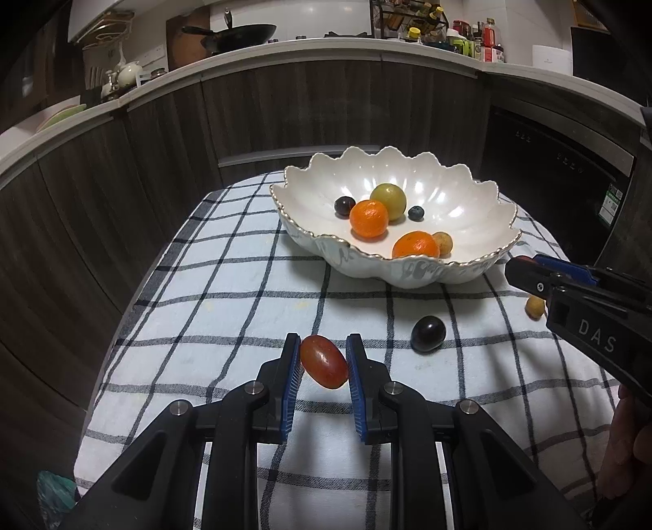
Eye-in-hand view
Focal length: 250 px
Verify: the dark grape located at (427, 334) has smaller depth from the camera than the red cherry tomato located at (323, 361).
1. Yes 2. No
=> 2. No
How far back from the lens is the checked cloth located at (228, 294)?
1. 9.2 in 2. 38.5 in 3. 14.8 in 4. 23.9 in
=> 1. 9.2 in
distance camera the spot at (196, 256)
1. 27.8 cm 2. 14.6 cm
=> 1. 27.8 cm
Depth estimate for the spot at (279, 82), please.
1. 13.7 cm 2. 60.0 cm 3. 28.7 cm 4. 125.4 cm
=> 2. 60.0 cm
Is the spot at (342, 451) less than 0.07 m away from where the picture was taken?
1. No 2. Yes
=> 1. No
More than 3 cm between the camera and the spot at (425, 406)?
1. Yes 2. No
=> 1. Yes
